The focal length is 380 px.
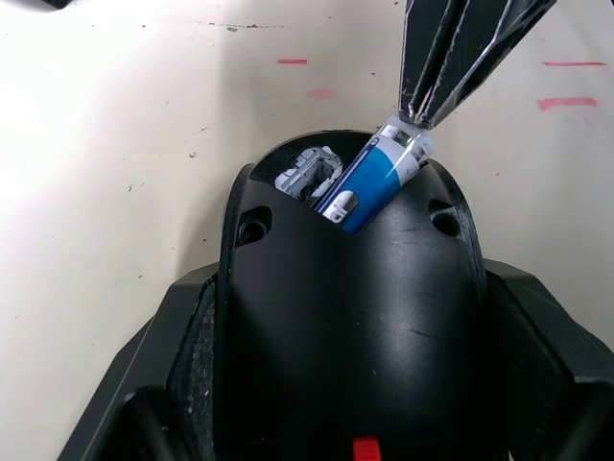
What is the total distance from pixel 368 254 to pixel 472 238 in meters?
0.03

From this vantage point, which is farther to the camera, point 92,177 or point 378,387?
point 92,177

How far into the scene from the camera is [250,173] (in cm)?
9.7

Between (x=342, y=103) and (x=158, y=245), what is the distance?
8.2cm

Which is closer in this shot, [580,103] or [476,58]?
[476,58]

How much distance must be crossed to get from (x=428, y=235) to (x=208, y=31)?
0.13 meters

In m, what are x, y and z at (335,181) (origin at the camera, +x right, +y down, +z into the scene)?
(0.007, -0.012, 0.090)

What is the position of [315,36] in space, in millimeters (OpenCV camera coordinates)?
(3, -81, 156)

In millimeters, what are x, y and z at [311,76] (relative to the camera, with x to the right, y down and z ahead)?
(1, -60, 147)

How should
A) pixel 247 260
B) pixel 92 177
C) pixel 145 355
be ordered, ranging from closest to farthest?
pixel 145 355
pixel 247 260
pixel 92 177

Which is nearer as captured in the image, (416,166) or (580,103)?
(416,166)

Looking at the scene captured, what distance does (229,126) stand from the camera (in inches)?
5.37

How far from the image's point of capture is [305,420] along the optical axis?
0.227 ft

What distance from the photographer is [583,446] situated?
0.193 ft

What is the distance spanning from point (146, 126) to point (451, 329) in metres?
0.12

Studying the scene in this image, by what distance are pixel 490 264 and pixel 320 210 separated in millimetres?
43

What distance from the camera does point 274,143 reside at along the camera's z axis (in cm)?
13.2

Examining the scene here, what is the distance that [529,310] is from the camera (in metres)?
0.07

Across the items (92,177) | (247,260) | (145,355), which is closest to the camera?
(145,355)

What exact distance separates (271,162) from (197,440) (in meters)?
0.06

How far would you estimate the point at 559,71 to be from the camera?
0.497 ft

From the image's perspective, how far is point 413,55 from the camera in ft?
0.26

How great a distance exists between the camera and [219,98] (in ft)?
0.47
